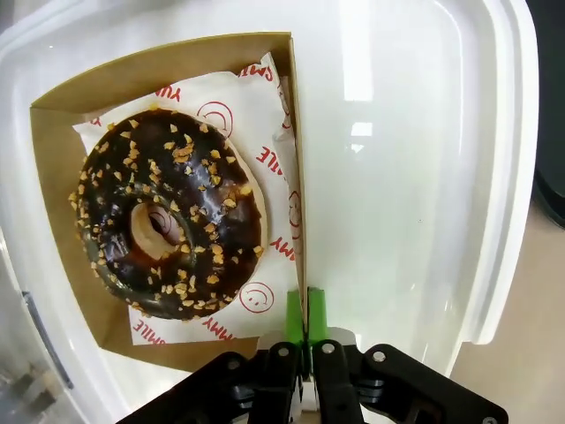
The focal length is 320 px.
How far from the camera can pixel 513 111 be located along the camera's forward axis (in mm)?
96

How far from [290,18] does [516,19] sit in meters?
0.093

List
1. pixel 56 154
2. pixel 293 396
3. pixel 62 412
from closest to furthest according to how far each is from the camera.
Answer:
pixel 293 396 < pixel 56 154 < pixel 62 412

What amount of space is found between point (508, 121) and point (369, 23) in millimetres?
68

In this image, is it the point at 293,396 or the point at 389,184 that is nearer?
the point at 293,396

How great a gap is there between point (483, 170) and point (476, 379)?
0.144m

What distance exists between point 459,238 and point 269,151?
3.74 inches

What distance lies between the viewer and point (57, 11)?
0.342 feet

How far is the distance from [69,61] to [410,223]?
19.9cm

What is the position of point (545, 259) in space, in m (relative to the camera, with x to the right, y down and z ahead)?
(0.143, 0.017, 0.137)

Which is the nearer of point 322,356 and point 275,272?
point 322,356

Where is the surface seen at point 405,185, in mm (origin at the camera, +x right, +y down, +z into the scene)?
(51, -19, 132)

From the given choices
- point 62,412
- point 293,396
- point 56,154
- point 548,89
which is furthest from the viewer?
point 62,412

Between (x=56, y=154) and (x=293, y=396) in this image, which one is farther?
(x=56, y=154)

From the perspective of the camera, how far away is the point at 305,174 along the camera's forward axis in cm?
13.4

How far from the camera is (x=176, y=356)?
6.30 inches

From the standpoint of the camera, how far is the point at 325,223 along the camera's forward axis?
142 millimetres

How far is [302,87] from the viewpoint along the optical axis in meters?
0.123

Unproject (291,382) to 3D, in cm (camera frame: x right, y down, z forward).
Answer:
(0.1, 4.5, 8.5)

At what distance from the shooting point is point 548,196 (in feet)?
0.383

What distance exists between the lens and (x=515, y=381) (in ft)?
0.549

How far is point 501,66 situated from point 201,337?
0.192 metres

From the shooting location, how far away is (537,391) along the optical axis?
0.169 m
